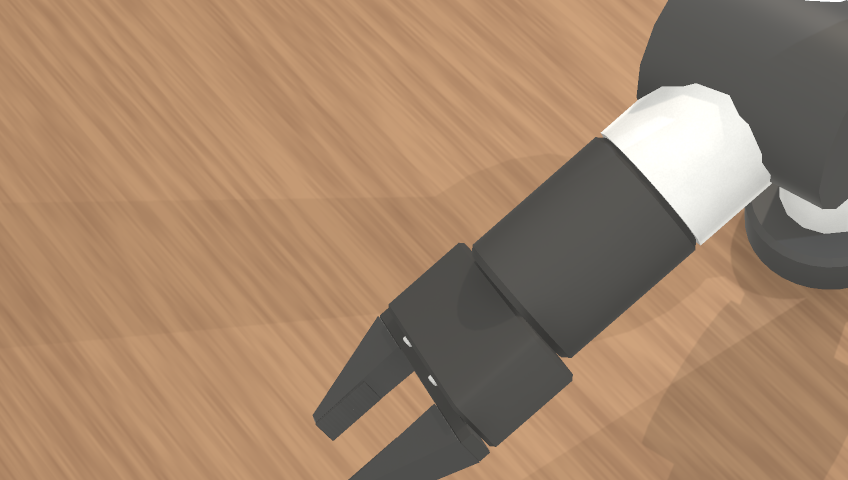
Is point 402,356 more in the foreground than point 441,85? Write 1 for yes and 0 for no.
1
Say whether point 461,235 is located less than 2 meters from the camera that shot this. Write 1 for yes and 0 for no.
1
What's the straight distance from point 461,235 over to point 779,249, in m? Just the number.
0.21
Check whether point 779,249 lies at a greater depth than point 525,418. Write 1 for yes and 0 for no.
1
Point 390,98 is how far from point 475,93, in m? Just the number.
0.06
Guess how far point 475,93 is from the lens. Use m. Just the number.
1.29
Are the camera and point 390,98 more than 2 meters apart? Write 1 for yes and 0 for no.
0
